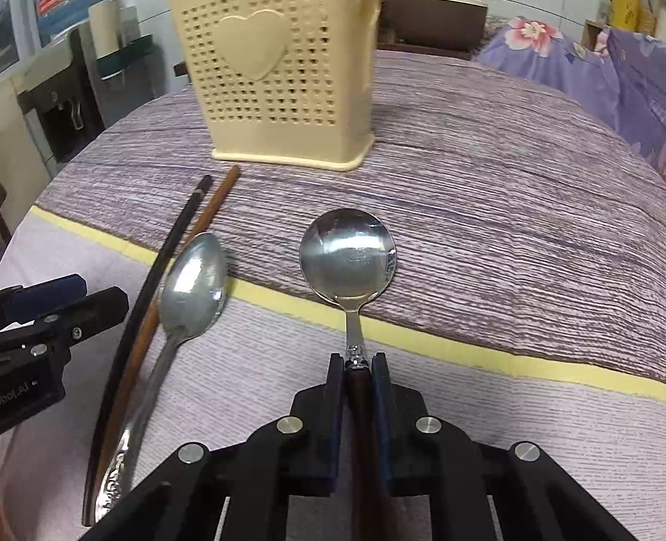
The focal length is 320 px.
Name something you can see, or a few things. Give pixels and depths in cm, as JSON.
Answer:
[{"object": "round spoon", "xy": [348, 256], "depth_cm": 13.7}]

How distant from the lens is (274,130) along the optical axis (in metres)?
0.216

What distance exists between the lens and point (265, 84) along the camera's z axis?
188 mm

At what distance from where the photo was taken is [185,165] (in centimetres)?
25.5

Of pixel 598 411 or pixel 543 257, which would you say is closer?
pixel 598 411

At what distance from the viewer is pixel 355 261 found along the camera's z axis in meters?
0.137

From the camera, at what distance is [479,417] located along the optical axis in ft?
0.354

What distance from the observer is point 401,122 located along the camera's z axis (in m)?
0.273

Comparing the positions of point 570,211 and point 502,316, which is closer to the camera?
point 502,316

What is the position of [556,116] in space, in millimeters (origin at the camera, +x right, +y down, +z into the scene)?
(271, -196, 294)

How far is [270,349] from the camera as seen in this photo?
0.452 feet

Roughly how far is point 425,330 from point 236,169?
17.9cm

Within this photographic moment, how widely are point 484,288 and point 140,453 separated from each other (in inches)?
7.15

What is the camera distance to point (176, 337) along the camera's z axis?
0.141 m

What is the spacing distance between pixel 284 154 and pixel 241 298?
0.126m

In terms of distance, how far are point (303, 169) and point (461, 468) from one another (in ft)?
0.703

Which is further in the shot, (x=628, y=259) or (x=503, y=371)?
(x=628, y=259)

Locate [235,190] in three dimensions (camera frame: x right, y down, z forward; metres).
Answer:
(-0.070, -0.057, 0.219)
